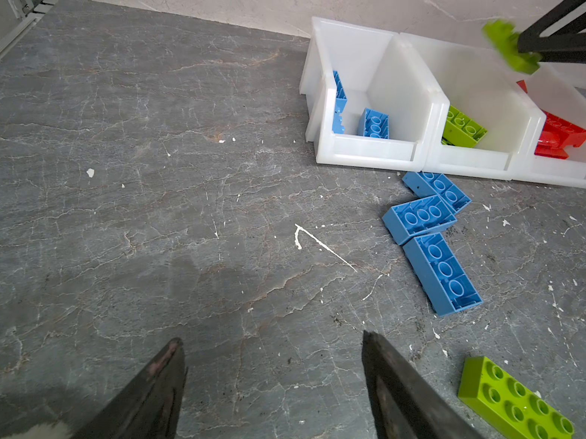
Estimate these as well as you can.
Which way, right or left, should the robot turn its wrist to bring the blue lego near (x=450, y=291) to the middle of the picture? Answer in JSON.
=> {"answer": "right"}
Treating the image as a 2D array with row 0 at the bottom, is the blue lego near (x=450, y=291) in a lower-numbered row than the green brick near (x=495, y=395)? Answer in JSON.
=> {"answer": "no"}
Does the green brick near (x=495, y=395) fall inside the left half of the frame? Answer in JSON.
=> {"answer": "no"}
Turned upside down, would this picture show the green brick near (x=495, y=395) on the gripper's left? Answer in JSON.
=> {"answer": "yes"}
